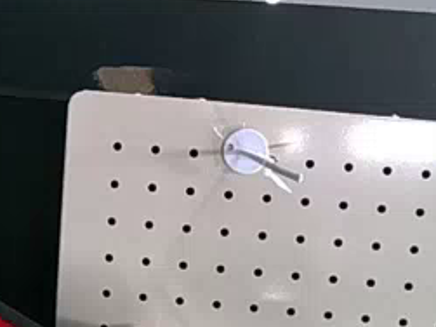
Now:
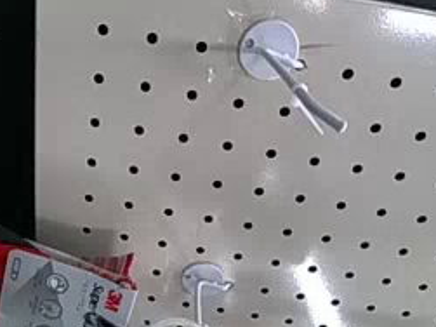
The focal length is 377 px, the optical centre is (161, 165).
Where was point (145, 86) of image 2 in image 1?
[151, 187]
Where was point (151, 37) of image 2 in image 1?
[155, 149]
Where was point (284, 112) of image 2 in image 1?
[266, 198]
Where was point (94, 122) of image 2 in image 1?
[111, 221]
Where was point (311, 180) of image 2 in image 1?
[301, 257]
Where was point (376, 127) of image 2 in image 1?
[343, 204]
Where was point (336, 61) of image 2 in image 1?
[298, 155]
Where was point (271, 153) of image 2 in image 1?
[263, 235]
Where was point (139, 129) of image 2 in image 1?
[149, 224]
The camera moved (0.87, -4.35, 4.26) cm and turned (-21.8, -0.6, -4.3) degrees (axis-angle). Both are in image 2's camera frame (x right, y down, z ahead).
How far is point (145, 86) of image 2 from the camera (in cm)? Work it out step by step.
In image 1: (151, 187)
Lens distortion: small
Corrected for the turn = (151, 187) rotated by (21.8, 0.6, 4.3) degrees = (159, 39)
Shift in y = 39 − 86 = -47 px
Pixels from centre = 39 − 165 = -126 px
Depth = (focal length × move down − pixels from centre × move ahead) / shift = (377 × (-4.35) − (-126) × 4.26) / (-47) = (-1639.95 − (-536.76)) / (-47) = -1103.19 / (-47) = 23.5 cm
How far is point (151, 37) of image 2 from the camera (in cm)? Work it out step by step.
In image 1: (155, 149)
Lens distortion: small
Corrected for the turn = (155, 149) rotated by (21.8, 0.6, 4.3) degrees = (166, -5)
Shift in y = -5 − 37 = -42 px
Pixels from centre = -5 − 165 = -170 px
Depth = (focal length × move down − pixels from centre × move ahead) / shift = (377 × (-4.35) − (-170) × 4.26) / (-42) = (-1639.95 − (-724.2)) / (-42) = -915.75 / (-42) = 21.8 cm
